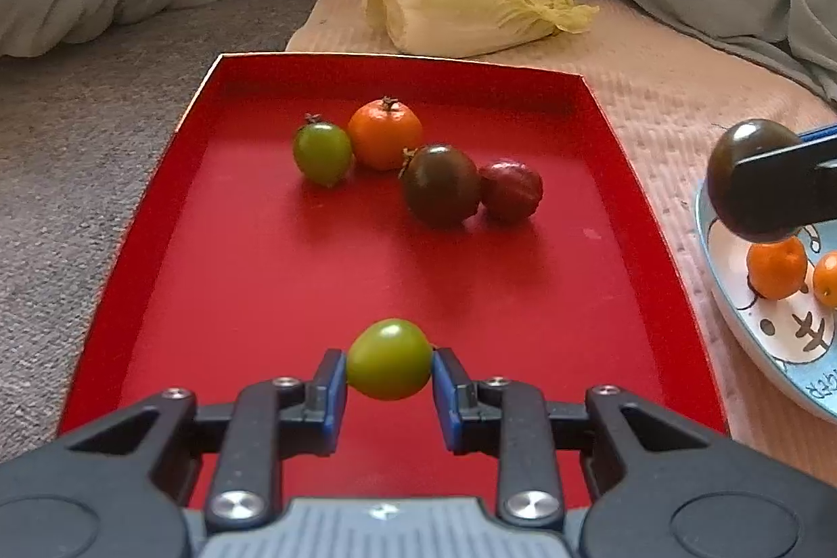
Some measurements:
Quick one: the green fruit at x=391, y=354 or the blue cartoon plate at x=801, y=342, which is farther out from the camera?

blue cartoon plate

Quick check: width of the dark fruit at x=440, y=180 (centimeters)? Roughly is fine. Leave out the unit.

4

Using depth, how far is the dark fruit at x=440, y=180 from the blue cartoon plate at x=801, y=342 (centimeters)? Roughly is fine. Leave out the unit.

22

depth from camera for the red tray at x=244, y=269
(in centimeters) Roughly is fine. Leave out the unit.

23

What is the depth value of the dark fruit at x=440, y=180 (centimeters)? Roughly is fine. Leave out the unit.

23

